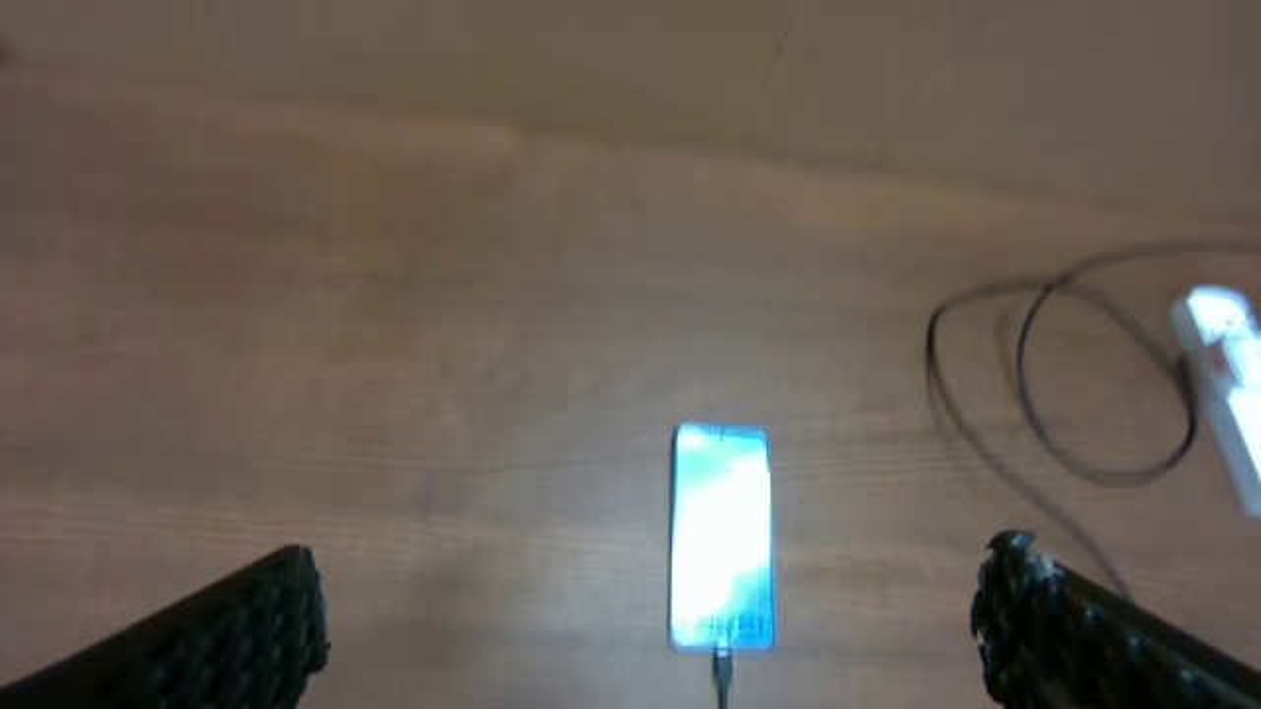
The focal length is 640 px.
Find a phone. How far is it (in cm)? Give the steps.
Location: (720, 534)
Opposite edges: (723, 426), (723, 646)
Apparent size = 646 - 426 = 220 px
Actual size ≈ 16.0 cm
Depth = focal length × actual size / apparent size = 640 × 16.0 / 220 = 46.5 cm
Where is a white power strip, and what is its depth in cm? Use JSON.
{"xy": [1214, 323], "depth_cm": 60.3}
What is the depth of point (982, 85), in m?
0.562
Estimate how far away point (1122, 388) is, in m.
0.587
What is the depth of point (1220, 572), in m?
0.526
